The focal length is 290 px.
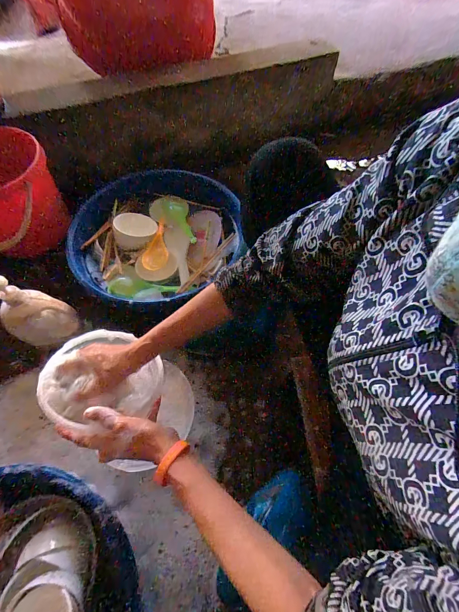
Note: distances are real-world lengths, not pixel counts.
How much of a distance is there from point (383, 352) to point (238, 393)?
22.5 centimetres

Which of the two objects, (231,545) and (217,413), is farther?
(217,413)

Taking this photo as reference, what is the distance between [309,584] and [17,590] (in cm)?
43.9

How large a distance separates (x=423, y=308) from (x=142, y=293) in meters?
0.597

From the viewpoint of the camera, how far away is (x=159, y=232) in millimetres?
787

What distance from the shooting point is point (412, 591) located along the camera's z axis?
17.5 cm

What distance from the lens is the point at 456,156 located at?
0.631 ft

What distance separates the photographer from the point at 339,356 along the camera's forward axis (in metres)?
0.268

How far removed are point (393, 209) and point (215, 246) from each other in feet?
1.881

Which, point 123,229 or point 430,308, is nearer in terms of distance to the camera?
point 430,308

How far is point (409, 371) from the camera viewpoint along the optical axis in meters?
0.196

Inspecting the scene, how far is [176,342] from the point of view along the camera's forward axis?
1.345ft

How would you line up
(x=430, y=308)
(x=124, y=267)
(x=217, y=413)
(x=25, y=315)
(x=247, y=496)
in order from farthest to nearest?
(x=124, y=267) > (x=25, y=315) > (x=217, y=413) > (x=247, y=496) > (x=430, y=308)

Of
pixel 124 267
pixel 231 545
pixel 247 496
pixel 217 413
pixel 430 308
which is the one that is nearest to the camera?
pixel 430 308

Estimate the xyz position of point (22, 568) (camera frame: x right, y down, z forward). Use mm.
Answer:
(-314, 399, 437)

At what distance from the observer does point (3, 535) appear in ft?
1.523

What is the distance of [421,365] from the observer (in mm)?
187

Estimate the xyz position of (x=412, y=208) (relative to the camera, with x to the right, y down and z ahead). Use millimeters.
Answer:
(142, -76, 224)

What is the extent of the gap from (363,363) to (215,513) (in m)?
0.241

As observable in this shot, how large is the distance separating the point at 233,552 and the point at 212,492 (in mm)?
61

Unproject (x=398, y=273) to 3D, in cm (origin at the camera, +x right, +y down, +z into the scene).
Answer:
(13.9, -2.7, 23.7)

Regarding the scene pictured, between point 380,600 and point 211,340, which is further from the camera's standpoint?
point 211,340

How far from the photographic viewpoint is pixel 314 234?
0.315m
